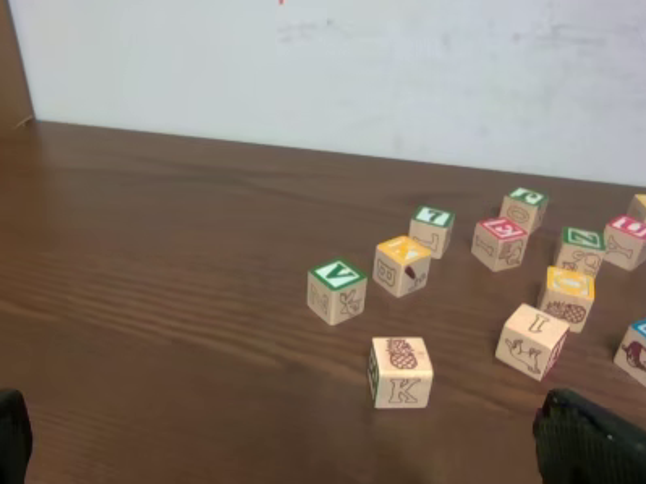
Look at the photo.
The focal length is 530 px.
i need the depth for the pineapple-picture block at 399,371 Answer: Its depth is about 294mm.
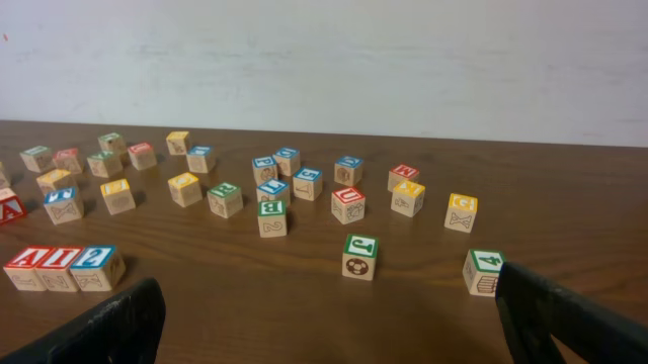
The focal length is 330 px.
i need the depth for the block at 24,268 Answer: Its depth is about 294mm.
